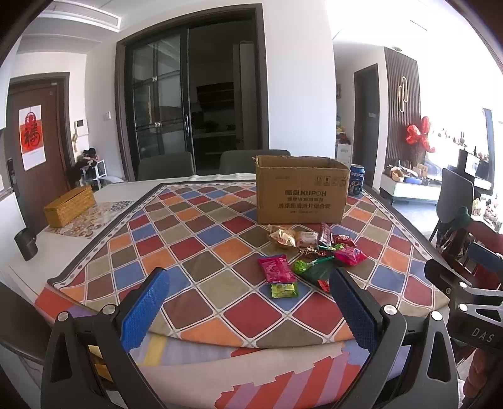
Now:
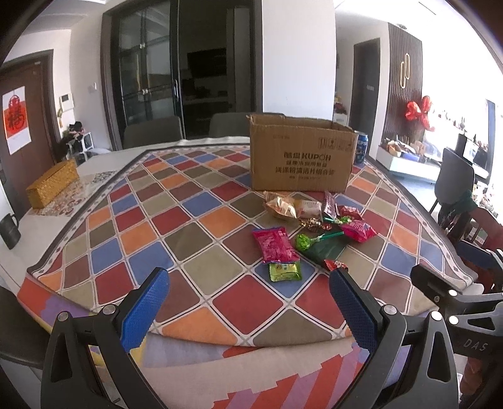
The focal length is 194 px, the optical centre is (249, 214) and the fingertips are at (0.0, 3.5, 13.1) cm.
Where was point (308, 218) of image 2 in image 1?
[305, 247]
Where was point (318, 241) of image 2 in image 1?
[313, 265]
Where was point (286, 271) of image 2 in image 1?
[285, 290]
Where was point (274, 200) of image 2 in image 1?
[276, 232]
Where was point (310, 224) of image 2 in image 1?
[307, 251]
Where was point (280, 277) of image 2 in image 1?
[280, 294]
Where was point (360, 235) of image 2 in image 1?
[351, 259]
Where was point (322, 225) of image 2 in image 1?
[317, 252]
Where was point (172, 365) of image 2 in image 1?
[185, 363]
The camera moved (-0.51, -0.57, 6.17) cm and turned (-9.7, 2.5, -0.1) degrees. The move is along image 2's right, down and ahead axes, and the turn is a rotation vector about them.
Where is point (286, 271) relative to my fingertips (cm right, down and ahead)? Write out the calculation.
In image 1: (285, 290)
Lens distortion: too large to triangulate
Estimated depth ≈ 24.5 cm
Right of the camera ≈ 4.9 cm
Down from the camera ≈ 7.6 cm
From the fingertips = (right, down, depth) − fingertips = (4.9, 7.6, 24.5) − (0.0, 3.5, 13.1) = (4.9, 4.1, 11.4) cm
Would closing now pinch that exact spot? no
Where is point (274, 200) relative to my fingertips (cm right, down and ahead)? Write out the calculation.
In image 1: (276, 232)
Lens distortion: small
Corrected for the turn = (276, 232) rotated by (9.7, -2.5, 0.1) degrees = (267, 199)
Disparity in x = 267 − 274 = -7 px, too small to triangulate
Estimated depth ≈ 33.4 cm
Right of the camera = (x − centre x) × depth ÷ focal length = (274 − 249) × 33.4 ÷ 194 = 4.3 cm
Down from the camera = (y − centre y) × depth ÷ focal length = (200 − 214) × 33.4 ÷ 194 = -2.4 cm
From the fingertips = (right, down, depth) − fingertips = (4.3, -2.4, 33.4) − (0.0, 3.5, 13.1) = (4.3, -5.9, 20.3) cm
Would closing now pinch that exact spot? no
